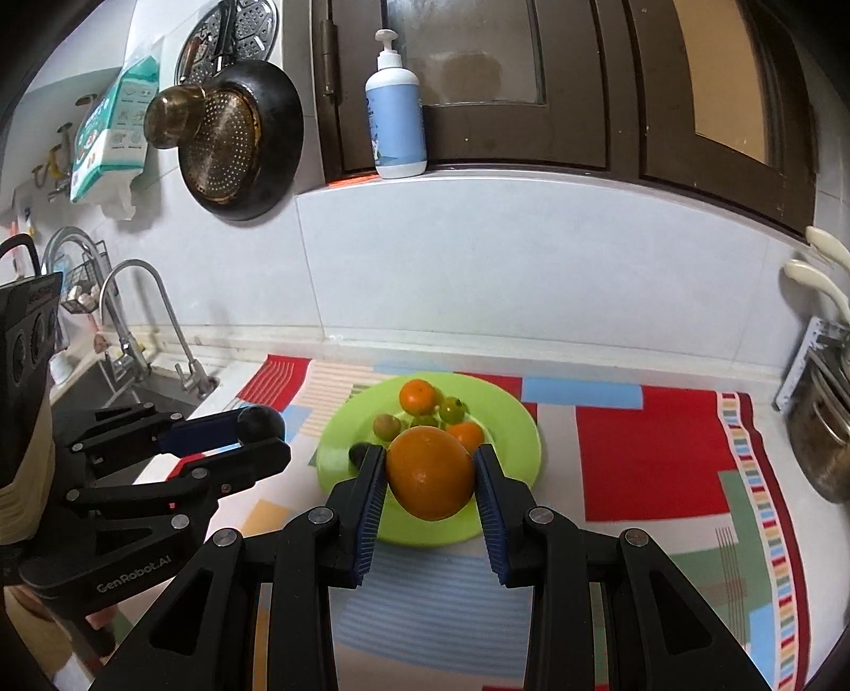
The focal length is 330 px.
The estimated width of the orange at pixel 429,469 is 2.9 centimeters.
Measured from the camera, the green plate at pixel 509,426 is 32.3 centimeters away.
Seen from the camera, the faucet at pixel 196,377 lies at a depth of 43.1 centimeters.
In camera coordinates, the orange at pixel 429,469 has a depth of 10.1 centimeters.
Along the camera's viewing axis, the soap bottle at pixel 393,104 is 25.5 centimeters out.
